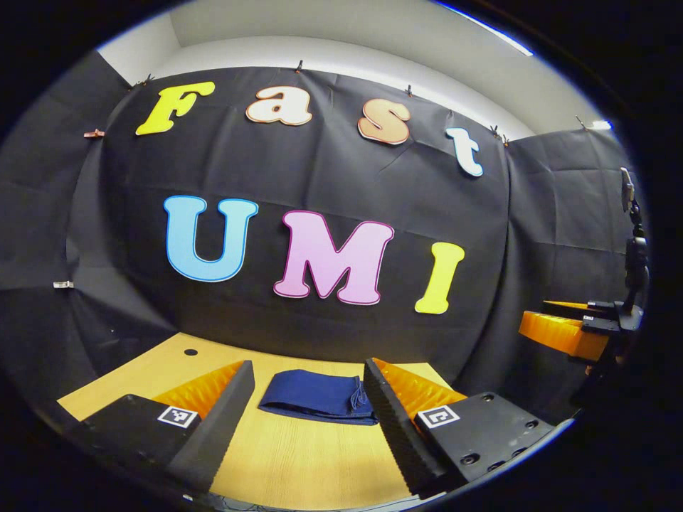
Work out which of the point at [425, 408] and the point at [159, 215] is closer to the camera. The point at [425, 408]
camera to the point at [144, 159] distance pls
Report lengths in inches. 19.9 inches
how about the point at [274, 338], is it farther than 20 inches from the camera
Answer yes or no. Yes
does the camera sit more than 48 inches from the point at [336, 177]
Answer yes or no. No
